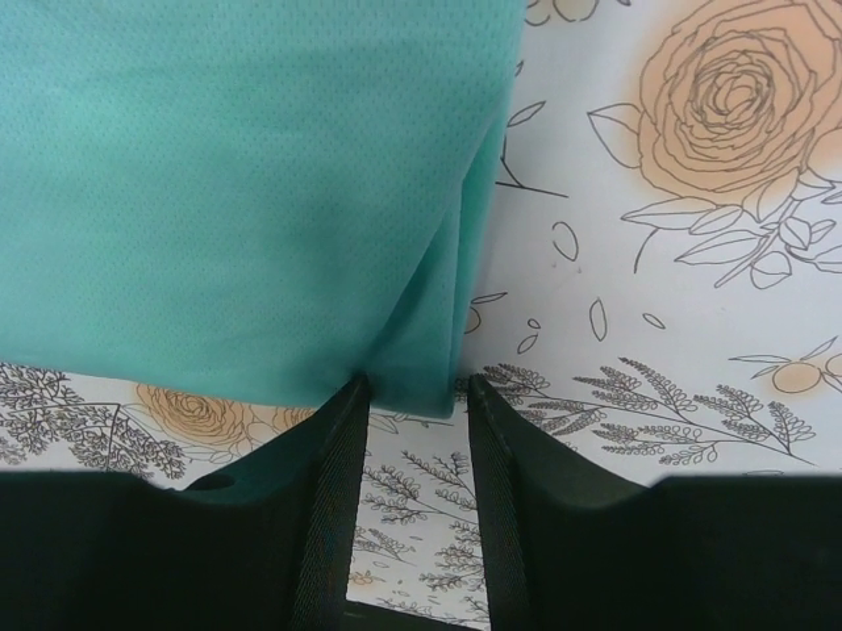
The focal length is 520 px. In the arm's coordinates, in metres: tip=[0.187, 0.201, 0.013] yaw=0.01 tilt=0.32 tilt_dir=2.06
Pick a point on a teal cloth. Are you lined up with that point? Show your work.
Teal cloth: pixel (246, 184)
Going straight down, the gripper lands at: (416, 387)
Offset right in the picture ≈ -0.035 m
Offset up in the picture ≈ 0.061 m
Picture right, in the arm's axes = (cos(yaw), sin(yaw)) = (cos(0.01), sin(0.01)) = (1.000, 0.010)
Picture up, in the arm's axes = (-sin(yaw), cos(yaw)) = (-0.010, 1.000)
Move = offset right × picture right + offset up × picture up = -0.035 × (1.000, 0.010) + 0.061 × (-0.010, 1.000) = (-0.036, 0.061) m
Target = tip + move = (0.187, 0.201) + (-0.036, 0.061) = (0.151, 0.262) m
Length of the move = √((-0.036)² + 0.061²) = 0.071 m
Lined up (within 0.02 m)? 0.071 ≥ 0.02, so no
